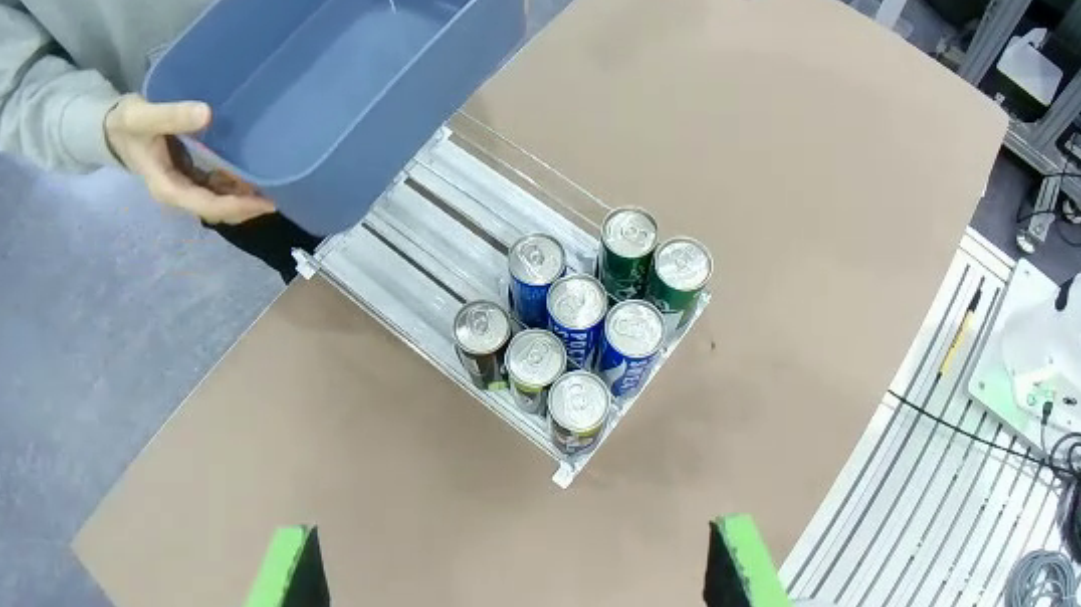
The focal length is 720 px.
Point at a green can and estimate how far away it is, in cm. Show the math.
Location: (627, 234)
Endpoints: (601, 252), (652, 256)
Apparent size = sqrt((652 - 601)**2 + (256 - 252)**2) = 51 px
True size ~ 4.4 cm
Depth = focal length * true size / apparent size = 720 * 4.4 / 51 = 62.1 cm
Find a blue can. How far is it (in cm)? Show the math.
Location: (631, 328)
Endpoints: (604, 344), (657, 353)
Apparent size = sqrt((657 - 604)**2 + (353 - 344)**2) = 54 px
True size ~ 4.6 cm
Depth = focal length * true size / apparent size = 720 * 4.6 / 54 = 61.3 cm
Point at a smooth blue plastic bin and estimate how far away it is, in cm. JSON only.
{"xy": [342, 51], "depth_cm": 62.5}
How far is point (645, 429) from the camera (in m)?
0.707
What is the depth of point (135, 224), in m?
1.855
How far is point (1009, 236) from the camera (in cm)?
175.2
